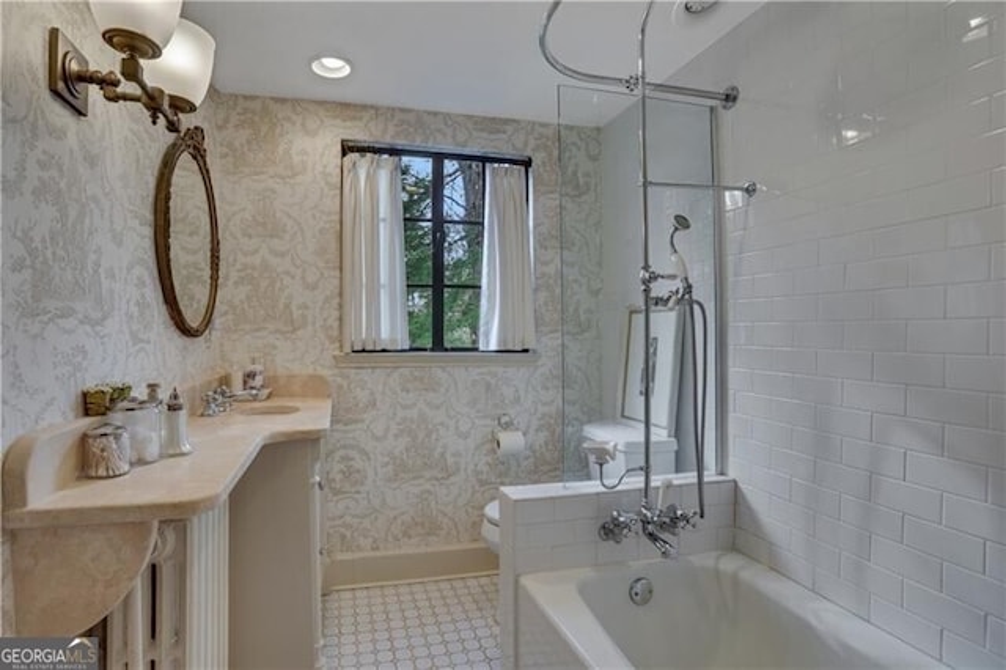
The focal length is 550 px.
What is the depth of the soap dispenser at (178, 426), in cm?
145.1
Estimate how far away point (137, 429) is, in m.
1.354
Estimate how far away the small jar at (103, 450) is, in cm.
122.8
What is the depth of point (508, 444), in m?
2.744
